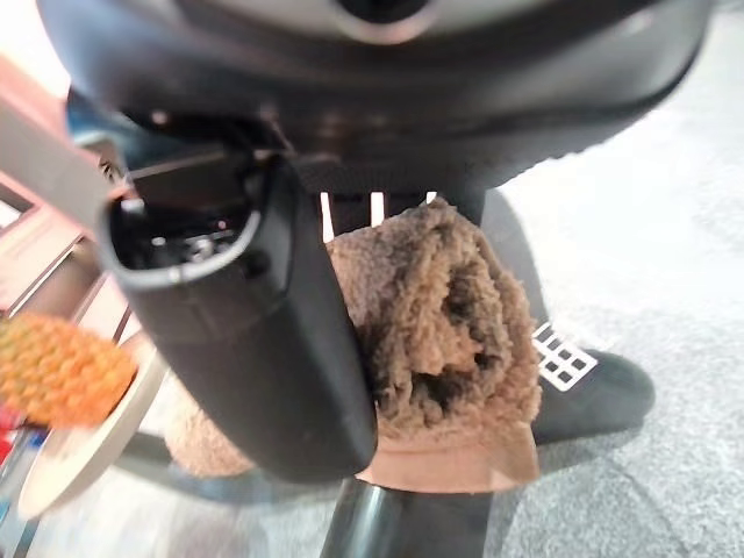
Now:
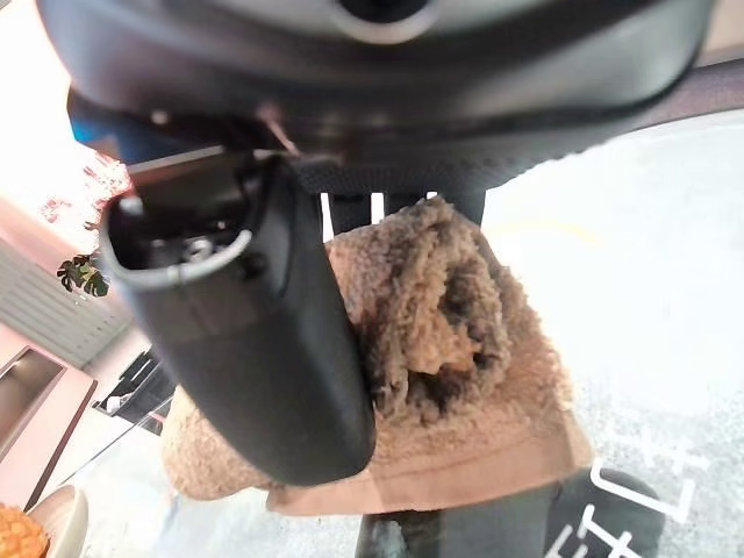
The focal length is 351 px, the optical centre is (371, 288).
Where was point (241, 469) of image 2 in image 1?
hidden
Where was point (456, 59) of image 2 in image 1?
on the gripper
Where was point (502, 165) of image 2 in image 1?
on the gripper
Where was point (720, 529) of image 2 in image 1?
[705, 416]
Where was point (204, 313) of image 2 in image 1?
on the gripper
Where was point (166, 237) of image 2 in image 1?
on the gripper
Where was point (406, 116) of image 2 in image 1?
on the gripper
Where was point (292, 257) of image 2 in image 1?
on the gripper
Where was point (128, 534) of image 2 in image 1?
hidden
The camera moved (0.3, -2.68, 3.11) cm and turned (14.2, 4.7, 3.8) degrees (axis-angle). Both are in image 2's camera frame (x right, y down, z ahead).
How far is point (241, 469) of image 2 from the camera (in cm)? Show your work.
Match in image 1: hidden, so can't triangulate
Depth by eye: about 14.5 cm
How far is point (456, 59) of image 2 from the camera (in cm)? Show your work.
Match in image 1: it moves with the camera, so can't triangulate
Depth by eye: about 5.1 cm
